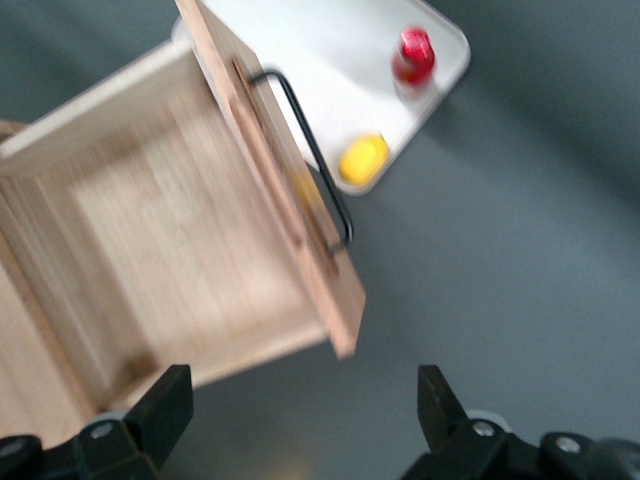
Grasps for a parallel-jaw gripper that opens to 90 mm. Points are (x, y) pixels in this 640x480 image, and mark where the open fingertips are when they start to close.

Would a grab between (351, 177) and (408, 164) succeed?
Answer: No

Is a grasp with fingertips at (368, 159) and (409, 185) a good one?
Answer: No

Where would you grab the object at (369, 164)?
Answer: [[347, 143], [382, 175]]

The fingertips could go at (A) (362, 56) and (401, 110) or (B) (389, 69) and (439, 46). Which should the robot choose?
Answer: B

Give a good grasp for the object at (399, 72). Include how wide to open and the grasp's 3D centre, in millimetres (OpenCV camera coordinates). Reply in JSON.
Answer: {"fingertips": [[380, 46], [445, 77]], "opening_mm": 90, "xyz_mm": [109, -221, 473]}

